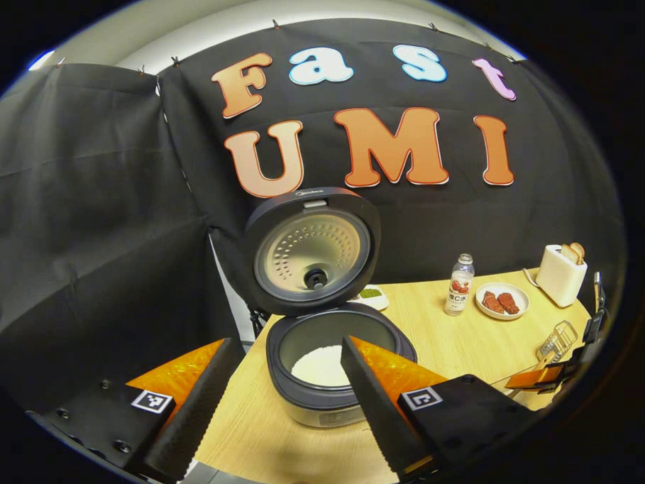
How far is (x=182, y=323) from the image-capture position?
688mm

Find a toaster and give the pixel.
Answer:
[559, 274]

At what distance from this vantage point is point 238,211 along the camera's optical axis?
90.3cm

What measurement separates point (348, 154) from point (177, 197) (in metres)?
0.700

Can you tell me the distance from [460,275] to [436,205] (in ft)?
1.022

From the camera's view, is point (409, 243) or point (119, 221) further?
point (409, 243)

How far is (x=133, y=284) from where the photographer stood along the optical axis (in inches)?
19.88

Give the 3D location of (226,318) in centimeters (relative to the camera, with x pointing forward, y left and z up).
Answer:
(98.7, 46.2, -43.3)

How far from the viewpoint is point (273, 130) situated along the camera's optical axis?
72.5 cm

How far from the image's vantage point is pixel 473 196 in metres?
0.671

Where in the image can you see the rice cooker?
[326,375]

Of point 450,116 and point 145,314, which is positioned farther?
point 450,116

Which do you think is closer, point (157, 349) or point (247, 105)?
point (157, 349)

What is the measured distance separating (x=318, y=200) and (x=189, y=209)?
2.548ft

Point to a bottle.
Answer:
(458, 284)

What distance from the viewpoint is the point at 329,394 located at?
9.46 inches

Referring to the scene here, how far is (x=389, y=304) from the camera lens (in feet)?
2.152

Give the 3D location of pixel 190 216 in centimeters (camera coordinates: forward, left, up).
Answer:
(83.7, 55.5, 12.6)

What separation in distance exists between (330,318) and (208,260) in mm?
725

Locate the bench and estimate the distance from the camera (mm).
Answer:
(453, 343), 433 mm

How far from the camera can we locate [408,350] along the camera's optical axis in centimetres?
29.2
